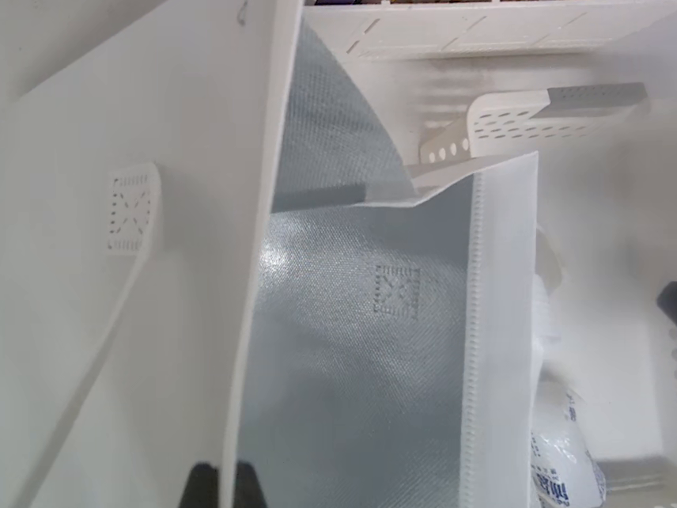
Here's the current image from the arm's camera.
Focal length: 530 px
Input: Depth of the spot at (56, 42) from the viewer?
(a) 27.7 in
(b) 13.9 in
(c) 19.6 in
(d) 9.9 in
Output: b
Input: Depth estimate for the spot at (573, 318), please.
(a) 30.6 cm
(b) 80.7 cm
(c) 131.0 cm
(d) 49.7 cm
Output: d
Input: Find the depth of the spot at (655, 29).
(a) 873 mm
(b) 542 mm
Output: b
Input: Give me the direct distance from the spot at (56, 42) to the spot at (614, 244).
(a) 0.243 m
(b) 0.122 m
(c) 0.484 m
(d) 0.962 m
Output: c
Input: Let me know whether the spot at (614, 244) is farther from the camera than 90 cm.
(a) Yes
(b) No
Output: b
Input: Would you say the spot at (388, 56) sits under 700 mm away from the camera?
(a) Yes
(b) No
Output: a
